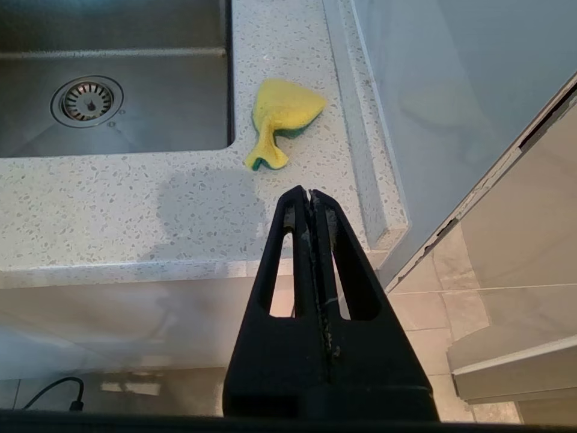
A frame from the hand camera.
Q1. Now determine: the spot at (14,124) or the spot at (34,302), which is farther from the camera?
A1. spot at (14,124)

Q2. Which has the lower depth value, the spot at (532,125) or the spot at (522,377)?
A2. spot at (532,125)

Q3. What depth would a depth sensor at the camera report for the spot at (187,98)? Use metres. Digits only.
A3. 0.653

Q4. What's the distance from my viewpoint to the spot at (509,101)? Use metres. Digits only.
A4. 0.175

Q5. what depth is the spot at (73,242) at
Use metres. Digits only.
A5. 0.287

Q6. Distance between the spot at (34,302) and the spot at (509,101) please
Use metres. Digits only.
A6. 0.390

Q7. Give an estimate of the distance between the spot at (73,242) and the spot at (14,124). Use metres. Digits only.
A7. 0.456

Q8. Distance from the spot at (532,125) to the spot at (522,377)? Use metres. Digits only.
A8. 0.645

